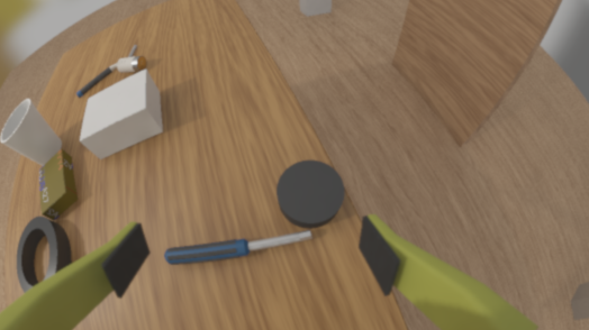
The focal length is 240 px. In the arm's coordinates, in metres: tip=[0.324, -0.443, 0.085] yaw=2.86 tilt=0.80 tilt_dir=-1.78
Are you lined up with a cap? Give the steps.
Cap: at (309, 193)
Where the gripper would land if lowered vertically: (272, 263)
Error right in the picture ≈ 0.036 m
Error up in the picture ≈ 0.053 m
Picture right, in the arm's axes = (cos(yaw), sin(yaw)) = (cos(2.86), sin(2.86)) = (-0.961, 0.278)
Picture up, in the arm's axes = (-sin(yaw), cos(yaw)) = (-0.278, -0.961)
Move = error right × picture right + error up × picture up = 0.036 × (-0.961, 0.278) + 0.053 × (-0.278, -0.961) = (-0.049, -0.041) m
New position = tip + move = (0.324, -0.443) + (-0.049, -0.041) = (0.275, -0.484) m
Length of the move = √((-0.049)² + (-0.041)²) = 0.064 m
Lined up (within 0.02 m)? 0.064 ≥ 0.02, so no
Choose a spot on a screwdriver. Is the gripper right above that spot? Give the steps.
Screwdriver: at (227, 248)
Where the gripper would land if lowered vertically: (272, 263)
Error right in the picture ≈ -0.035 m
Error up in the picture ≈ 0.012 m
Picture right, in the arm's axes = (cos(yaw), sin(yaw)) = (cos(2.86), sin(2.86)) = (-0.961, 0.278)
Picture up, in the arm's axes = (-sin(yaw), cos(yaw)) = (-0.278, -0.961)
Move = error right × picture right + error up × picture up = -0.035 × (-0.961, 0.278) + 0.012 × (-0.278, -0.961) = (0.030, -0.021) m
New position = tip + move = (0.324, -0.443) + (0.030, -0.021) = (0.354, -0.464) m
Length of the move = √(0.030² + (-0.021)²) = 0.037 m
Lined up (within 0.02 m)? 0.037 ≥ 0.02, so no
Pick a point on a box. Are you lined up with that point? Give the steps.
Box: at (121, 116)
Where the gripper would land if lowered vertically: (272, 263)
Error right in the picture ≈ -0.160 m
Error up in the picture ≈ 0.145 m
Picture right, in the arm's axes = (cos(yaw), sin(yaw)) = (cos(2.86), sin(2.86)) = (-0.961, 0.278)
Picture up, in the arm's axes = (-sin(yaw), cos(yaw)) = (-0.278, -0.961)
Move = error right × picture right + error up × picture up = -0.160 × (-0.961, 0.278) + 0.145 × (-0.278, -0.961) = (0.113, -0.184) m
New position = tip + move = (0.324, -0.443) + (0.113, -0.184) = (0.437, -0.627) m
Length of the move = √(0.113² + (-0.184)²) = 0.216 m
Lined up (within 0.02 m)? 0.216 ≥ 0.02, so no
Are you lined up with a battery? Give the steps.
Battery: at (132, 64)
Where the gripper would land if lowered vertically: (272, 263)
Error right in the picture ≈ -0.217 m
Error up in the picture ≈ 0.288 m
Picture right, in the arm's axes = (cos(yaw), sin(yaw)) = (cos(2.86), sin(2.86)) = (-0.961, 0.278)
Picture up, in the arm's axes = (-sin(yaw), cos(yaw)) = (-0.278, -0.961)
Move = error right × picture right + error up × picture up = -0.217 × (-0.961, 0.278) + 0.288 × (-0.278, -0.961) = (0.128, -0.337) m
New position = tip + move = (0.324, -0.443) + (0.128, -0.337) = (0.452, -0.780) m
Length of the move = √(0.128² + (-0.337)²) = 0.360 m
Lined up (within 0.02 m)? 0.360 ≥ 0.02, so no
